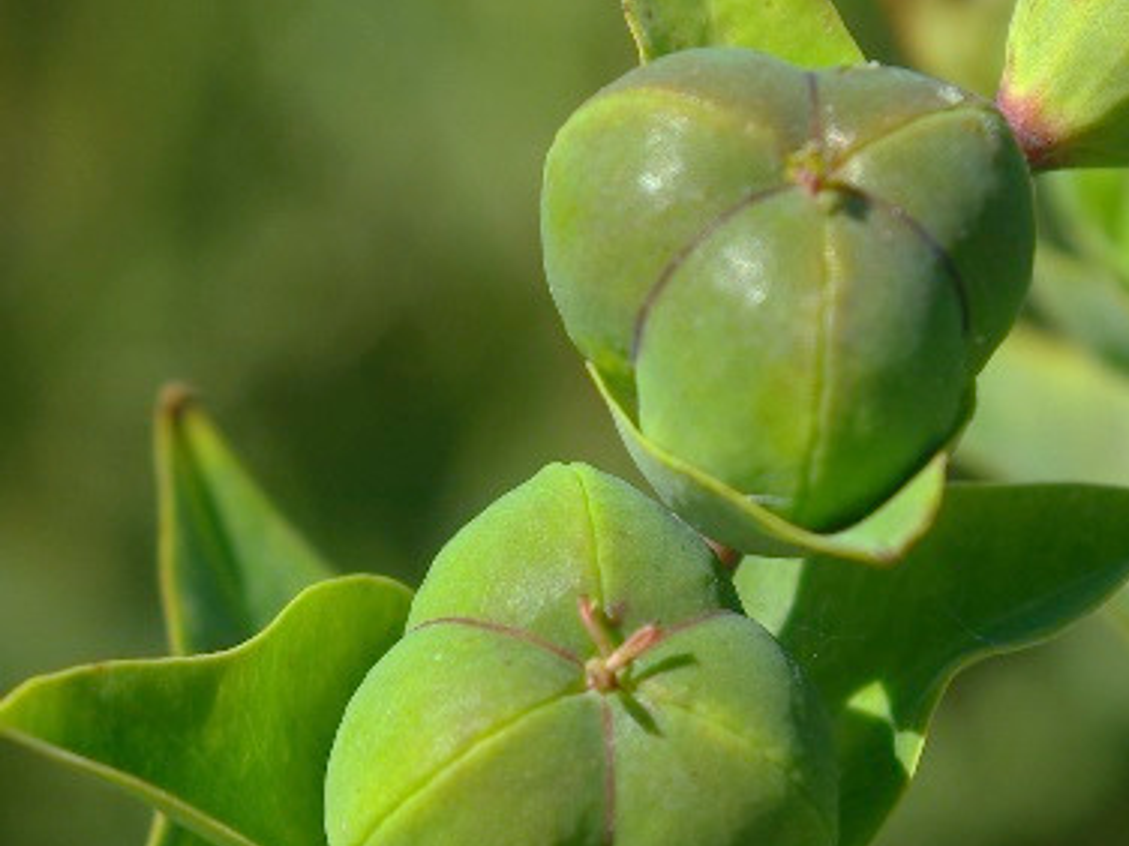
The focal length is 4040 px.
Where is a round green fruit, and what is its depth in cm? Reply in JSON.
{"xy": [584, 742], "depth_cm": 10.2}
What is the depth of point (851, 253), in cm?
10.1
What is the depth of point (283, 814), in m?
0.109
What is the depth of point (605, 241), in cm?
10.4
